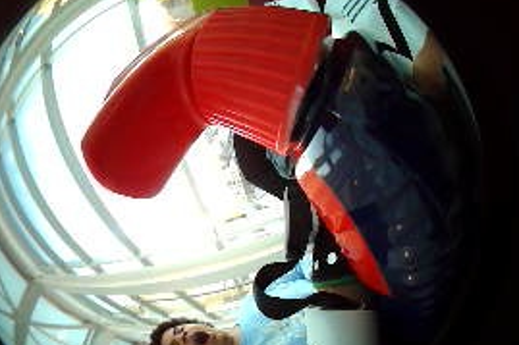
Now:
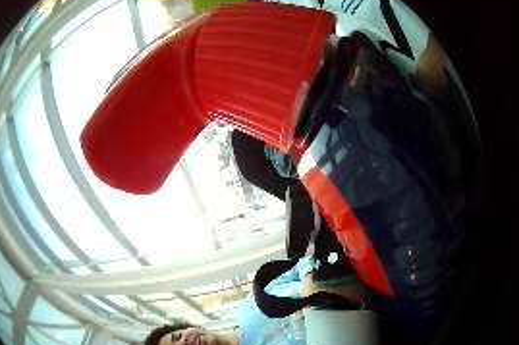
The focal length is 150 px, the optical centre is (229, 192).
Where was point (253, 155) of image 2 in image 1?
[254, 155]
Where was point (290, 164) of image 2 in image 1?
[291, 165]
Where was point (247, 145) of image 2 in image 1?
[249, 145]
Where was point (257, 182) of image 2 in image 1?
[257, 182]
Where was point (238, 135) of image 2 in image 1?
[238, 137]
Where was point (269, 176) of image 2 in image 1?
[269, 176]
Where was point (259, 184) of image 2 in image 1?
[259, 184]
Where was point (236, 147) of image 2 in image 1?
[237, 147]
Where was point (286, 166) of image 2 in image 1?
[287, 167]
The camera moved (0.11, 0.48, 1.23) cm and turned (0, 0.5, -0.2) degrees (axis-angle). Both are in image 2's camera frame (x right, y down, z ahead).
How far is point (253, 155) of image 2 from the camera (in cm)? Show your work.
Same point in image 1: (254, 155)
Lens distortion: small
Corrected for the turn = (254, 155) rotated by (0, -0.5, 0.2) degrees = (253, 155)
Parallax in x = 253 - 253 = 0 px, too small to triangulate
Depth by eye: about 81.8 cm
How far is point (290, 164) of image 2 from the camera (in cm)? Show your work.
Same point in image 1: (291, 165)
Lens distortion: small
Corrected for the turn = (291, 165) rotated by (0, -0.5, 0.2) degrees = (290, 165)
Parallax in y = 165 - 164 = 1 px, too small to triangulate
Depth by eye: about 69.4 cm
